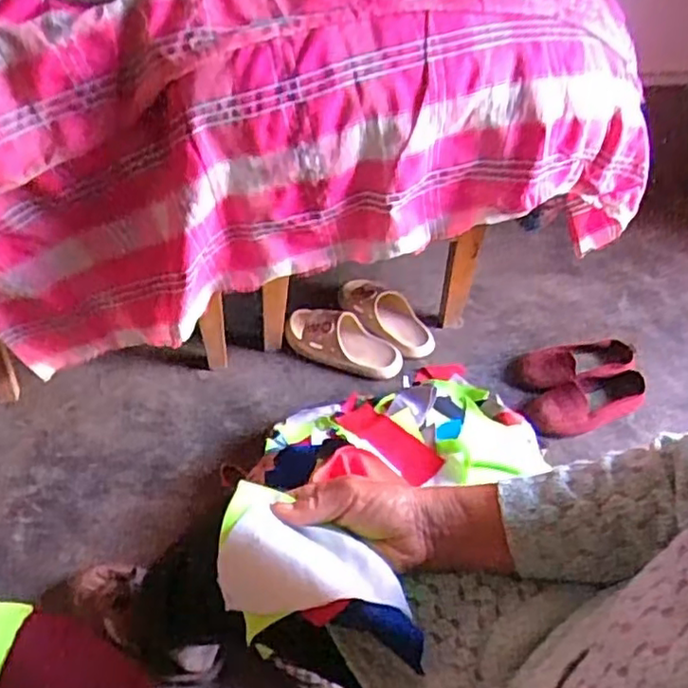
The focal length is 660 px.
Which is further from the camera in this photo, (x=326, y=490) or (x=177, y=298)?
(x=177, y=298)

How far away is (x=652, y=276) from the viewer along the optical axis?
142.2cm

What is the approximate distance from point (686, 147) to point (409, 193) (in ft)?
3.301

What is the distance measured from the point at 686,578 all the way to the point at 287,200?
656mm

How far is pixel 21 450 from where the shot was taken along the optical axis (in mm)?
1017

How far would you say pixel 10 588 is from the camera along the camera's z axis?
2.890 ft

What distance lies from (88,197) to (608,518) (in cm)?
69.8

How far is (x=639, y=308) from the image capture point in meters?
1.351

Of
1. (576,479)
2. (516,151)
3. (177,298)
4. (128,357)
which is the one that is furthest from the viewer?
(128,357)

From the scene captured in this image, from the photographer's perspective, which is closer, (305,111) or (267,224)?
(305,111)

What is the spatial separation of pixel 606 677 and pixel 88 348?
874mm

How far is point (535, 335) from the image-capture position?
126.6 centimetres

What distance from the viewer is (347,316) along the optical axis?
116.9cm

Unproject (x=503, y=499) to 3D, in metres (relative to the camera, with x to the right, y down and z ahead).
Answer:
(0.113, 0.110, 0.469)

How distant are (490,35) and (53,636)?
762 millimetres

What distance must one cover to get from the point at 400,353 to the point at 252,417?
28.7cm

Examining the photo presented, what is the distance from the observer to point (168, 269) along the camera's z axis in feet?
3.014

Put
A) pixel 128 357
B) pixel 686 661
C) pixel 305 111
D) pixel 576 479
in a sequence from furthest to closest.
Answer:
1. pixel 128 357
2. pixel 305 111
3. pixel 576 479
4. pixel 686 661

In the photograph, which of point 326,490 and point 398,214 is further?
point 398,214

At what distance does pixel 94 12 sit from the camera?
0.747 m

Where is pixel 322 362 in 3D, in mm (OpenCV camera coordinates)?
(-37, 32, 1167)

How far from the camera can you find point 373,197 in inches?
33.18

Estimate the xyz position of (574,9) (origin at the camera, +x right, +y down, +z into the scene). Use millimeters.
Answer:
(299, -434, 859)
